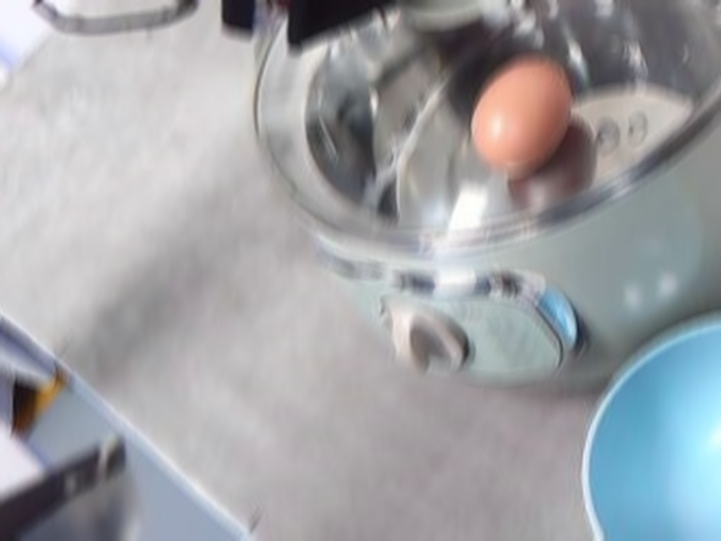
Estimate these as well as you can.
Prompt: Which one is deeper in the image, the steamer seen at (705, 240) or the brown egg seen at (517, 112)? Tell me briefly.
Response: The more distant is the brown egg.

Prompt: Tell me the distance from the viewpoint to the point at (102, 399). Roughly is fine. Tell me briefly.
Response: 591 mm, roughly.

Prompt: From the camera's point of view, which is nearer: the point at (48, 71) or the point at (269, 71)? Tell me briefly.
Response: I'd say the point at (269, 71).

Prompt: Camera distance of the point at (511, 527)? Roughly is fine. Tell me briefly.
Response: I'd say 412 mm.

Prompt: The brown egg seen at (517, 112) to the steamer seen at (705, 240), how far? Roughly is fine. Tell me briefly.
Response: Around 120 mm, point to point.

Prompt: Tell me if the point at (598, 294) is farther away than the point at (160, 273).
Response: no

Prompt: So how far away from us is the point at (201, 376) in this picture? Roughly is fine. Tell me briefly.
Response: About 559 mm.

